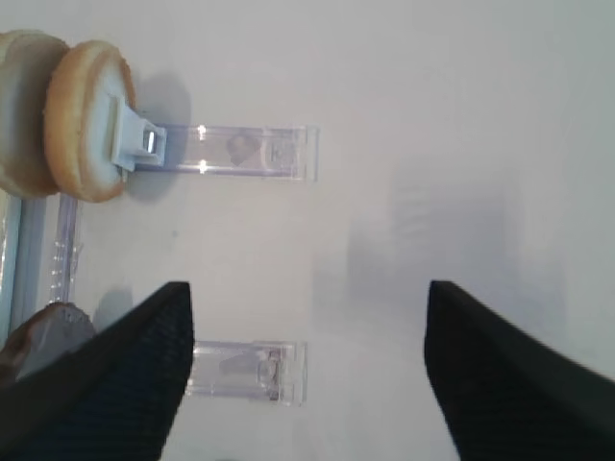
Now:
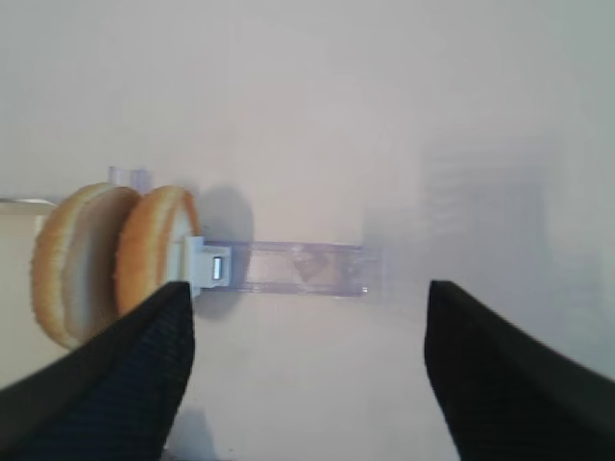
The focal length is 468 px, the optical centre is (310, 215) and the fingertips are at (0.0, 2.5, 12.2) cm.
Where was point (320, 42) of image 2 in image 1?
out of view
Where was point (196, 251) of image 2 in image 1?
[128, 117]
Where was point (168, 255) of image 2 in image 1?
[96, 96]
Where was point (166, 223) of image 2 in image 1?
[96, 62]
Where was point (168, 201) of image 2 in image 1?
[100, 46]
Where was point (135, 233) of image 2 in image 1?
[64, 67]
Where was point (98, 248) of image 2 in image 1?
[29, 83]
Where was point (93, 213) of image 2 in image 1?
[25, 49]
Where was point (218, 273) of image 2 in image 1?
[151, 148]
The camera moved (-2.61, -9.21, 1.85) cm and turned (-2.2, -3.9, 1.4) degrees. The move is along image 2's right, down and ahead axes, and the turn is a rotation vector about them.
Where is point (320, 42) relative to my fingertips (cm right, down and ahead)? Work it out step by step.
Same point in image 1: out of view, so can't triangulate
Depth by eye ≈ 31.5 cm
Right of the camera = (x − centre x) × depth ÷ focal length = (320 − 310) × 31.5 ÷ 468 = 0.7 cm
Down from the camera = (y − centre y) × depth ÷ focal length = (42 − 215) × 31.5 ÷ 468 = -11.6 cm
From the fingertips = (right, down, depth) − fingertips = (0.7, -11.6, 31.5) − (0.0, 2.5, 12.2) = (0.7, -14.1, 19.3) cm
If I closed now, would that point be between the fingertips? no
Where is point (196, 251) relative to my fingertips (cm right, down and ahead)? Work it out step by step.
Same point in image 1: (128, 117)
Lens distortion: small
Corrected for the turn = (128, 117) rotated by (2.2, 3.9, -1.4) degrees = (160, 105)
Shift in y = 105 − 251 = -146 px
Pixels from centre = 105 − 215 = -110 px
Depth = (focal length × move down − pixels from centre × move ahead) ÷ shift = (468 × (-9.21) − (-110) × 1.85) ÷ (-146) = (-4310.28 − (-203.5)) ÷ (-146) = -4106.78 ÷ (-146) = 28.1 cm
Right of the camera = (x − centre x) × depth ÷ focal length = (196 − 310) × 28.1 ÷ 468 = -6.8 cm
Down from the camera = (y − centre y) × depth ÷ focal length = (251 − 215) × 28.1 ÷ 468 = 2.2 cm
From the fingertips = (right, down, depth) − fingertips = (-6.8, 2.2, 28.1) − (0.0, 2.5, 12.2) = (-6.8, -0.3, 15.9) cm
If I closed now, would that point be between the fingertips? no
